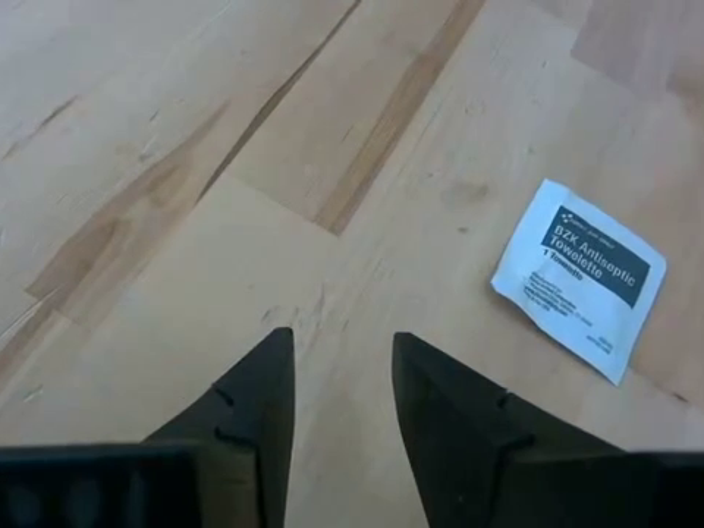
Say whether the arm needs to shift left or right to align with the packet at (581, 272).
right
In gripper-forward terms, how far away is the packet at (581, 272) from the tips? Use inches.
2.1 inches
